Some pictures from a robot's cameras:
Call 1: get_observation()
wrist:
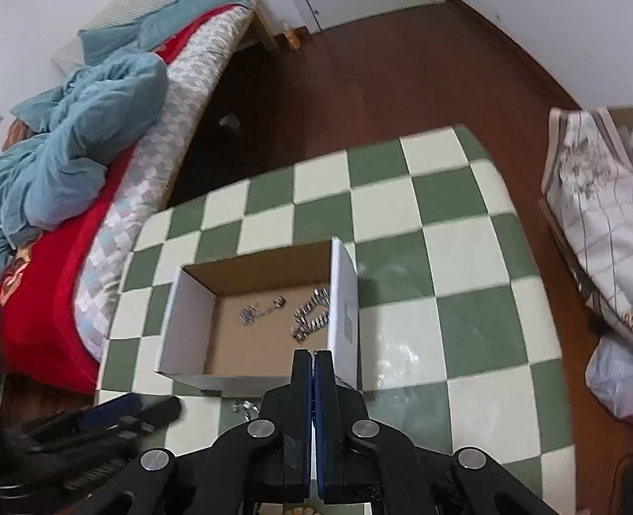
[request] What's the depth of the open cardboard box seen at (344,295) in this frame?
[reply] 285mm
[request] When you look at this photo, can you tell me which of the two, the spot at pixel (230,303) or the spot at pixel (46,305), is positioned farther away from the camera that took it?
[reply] the spot at pixel (46,305)
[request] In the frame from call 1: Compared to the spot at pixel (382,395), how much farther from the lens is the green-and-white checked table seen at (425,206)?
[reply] 87mm
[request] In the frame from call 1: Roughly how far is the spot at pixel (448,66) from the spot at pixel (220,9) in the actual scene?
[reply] 1149mm
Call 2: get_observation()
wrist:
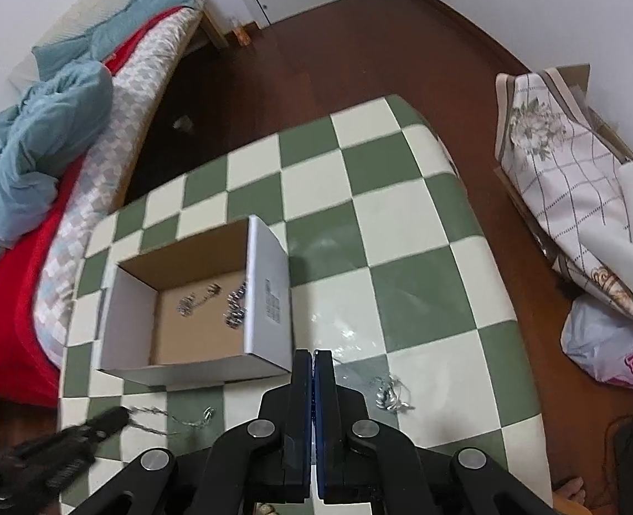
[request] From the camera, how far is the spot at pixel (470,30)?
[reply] 1117mm
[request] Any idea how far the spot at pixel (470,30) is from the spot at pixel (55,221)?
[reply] 1597mm
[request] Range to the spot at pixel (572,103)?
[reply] 518mm
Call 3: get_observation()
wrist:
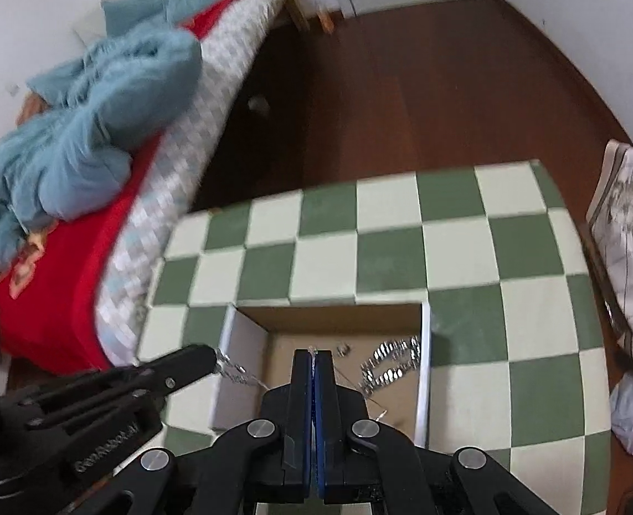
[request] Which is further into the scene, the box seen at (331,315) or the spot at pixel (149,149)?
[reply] the spot at pixel (149,149)
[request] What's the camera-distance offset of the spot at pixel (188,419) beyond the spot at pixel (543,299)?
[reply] 69mm
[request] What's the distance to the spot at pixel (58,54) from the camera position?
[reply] 1567mm
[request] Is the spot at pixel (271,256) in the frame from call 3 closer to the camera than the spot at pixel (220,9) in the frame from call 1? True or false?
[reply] true
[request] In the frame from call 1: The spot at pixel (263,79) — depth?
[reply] 1741mm
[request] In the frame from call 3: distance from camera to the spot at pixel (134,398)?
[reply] 114mm
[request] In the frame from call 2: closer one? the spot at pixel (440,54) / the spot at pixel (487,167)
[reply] the spot at pixel (487,167)
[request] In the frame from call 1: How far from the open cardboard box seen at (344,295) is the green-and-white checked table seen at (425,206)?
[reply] 155mm
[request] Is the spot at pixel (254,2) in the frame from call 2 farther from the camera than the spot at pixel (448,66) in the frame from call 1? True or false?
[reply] true
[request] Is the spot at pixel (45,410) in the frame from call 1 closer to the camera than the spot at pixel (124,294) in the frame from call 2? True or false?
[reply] false
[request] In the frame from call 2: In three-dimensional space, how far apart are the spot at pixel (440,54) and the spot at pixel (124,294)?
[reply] 1390mm
